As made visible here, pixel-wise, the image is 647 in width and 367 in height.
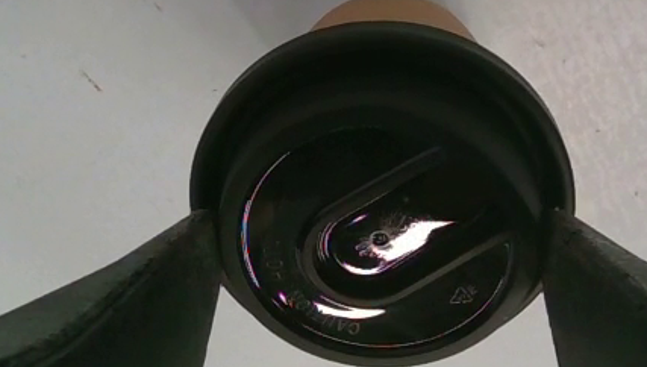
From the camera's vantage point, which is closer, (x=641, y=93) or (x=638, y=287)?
(x=638, y=287)

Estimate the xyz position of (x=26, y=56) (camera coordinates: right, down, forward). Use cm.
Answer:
(-10.7, -4.6, 24.4)

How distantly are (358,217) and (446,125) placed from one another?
0.092 ft

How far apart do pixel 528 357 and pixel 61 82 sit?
226 millimetres

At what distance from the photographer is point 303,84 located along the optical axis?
13.6 centimetres

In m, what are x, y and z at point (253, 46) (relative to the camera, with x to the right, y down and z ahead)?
(-0.024, -0.049, 0.231)

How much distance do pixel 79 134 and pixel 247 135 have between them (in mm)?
142

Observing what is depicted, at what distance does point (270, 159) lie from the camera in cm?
13.5

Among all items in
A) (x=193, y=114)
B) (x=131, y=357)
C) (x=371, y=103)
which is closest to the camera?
(x=131, y=357)

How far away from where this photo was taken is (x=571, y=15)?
212 mm

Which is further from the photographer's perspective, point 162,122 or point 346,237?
point 162,122

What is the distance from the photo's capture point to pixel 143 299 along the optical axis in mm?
105

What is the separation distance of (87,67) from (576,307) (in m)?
0.193

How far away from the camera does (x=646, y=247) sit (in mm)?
256

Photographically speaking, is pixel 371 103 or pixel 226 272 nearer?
pixel 371 103

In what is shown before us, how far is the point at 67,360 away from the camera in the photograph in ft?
0.270

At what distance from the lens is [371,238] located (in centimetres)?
14.2

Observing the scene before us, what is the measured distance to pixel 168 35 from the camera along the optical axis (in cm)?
23.3

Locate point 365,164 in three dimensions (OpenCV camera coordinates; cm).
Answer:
(0.9, -0.4, 13.4)

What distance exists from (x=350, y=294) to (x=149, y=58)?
133 mm

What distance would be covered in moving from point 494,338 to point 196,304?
0.626 feet

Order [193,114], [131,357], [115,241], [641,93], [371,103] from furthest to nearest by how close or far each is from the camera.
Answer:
1. [115,241]
2. [193,114]
3. [641,93]
4. [371,103]
5. [131,357]

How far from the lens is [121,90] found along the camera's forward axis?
246mm
